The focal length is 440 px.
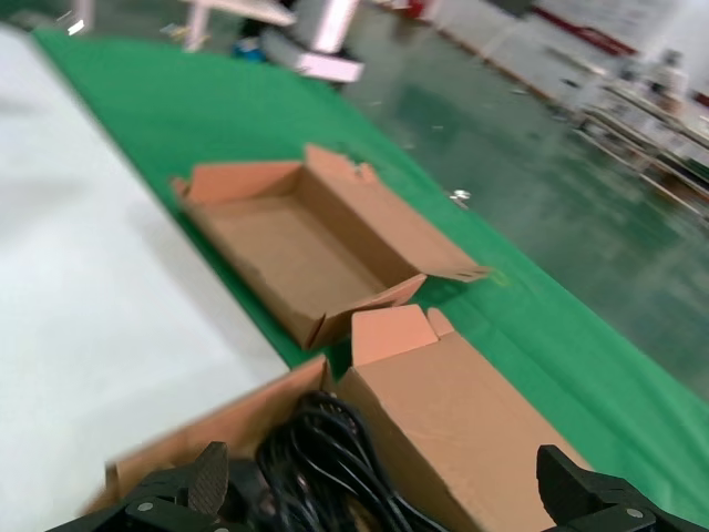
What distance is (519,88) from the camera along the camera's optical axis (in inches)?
251.20

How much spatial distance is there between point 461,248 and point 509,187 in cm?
350.1

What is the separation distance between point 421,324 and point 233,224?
0.25 metres

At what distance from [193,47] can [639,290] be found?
11.495ft

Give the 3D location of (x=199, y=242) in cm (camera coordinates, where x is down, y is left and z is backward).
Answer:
(-3.0, 17.4, -48.2)

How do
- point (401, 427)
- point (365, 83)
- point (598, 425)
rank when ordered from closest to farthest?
point (401, 427), point (598, 425), point (365, 83)

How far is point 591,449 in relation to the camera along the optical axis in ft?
1.62

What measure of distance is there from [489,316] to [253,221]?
13.80 inches

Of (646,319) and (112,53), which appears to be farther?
(646,319)

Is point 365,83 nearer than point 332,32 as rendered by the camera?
No

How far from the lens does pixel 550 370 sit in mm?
579

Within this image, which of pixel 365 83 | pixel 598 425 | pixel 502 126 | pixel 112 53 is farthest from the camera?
pixel 502 126

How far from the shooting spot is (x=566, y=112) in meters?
6.07

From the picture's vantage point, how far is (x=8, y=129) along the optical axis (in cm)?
48.5

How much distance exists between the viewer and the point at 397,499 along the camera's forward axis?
1.015ft

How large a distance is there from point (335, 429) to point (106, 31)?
3.06 metres

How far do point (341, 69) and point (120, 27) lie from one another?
4.716 feet

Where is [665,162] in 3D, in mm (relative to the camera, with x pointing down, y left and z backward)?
(-1339, -3876, -5394)

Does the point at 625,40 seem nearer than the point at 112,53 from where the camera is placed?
No

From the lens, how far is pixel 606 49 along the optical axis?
5603 millimetres

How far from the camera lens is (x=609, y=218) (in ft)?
14.40

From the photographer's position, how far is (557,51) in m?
5.94

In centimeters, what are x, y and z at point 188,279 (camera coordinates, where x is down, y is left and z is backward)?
(1.1, 16.9, -43.5)
